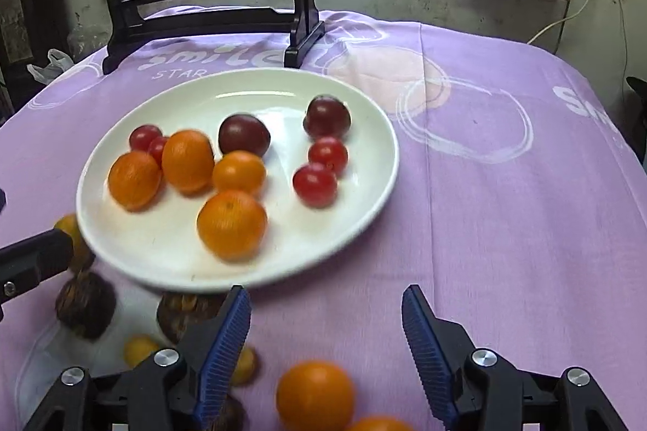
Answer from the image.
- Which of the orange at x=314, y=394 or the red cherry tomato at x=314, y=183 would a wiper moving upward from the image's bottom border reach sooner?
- the orange
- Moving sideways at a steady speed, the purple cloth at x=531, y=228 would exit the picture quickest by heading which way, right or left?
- right
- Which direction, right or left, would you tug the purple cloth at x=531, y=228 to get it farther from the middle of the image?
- right
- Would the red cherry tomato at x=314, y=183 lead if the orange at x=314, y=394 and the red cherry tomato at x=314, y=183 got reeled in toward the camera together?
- no
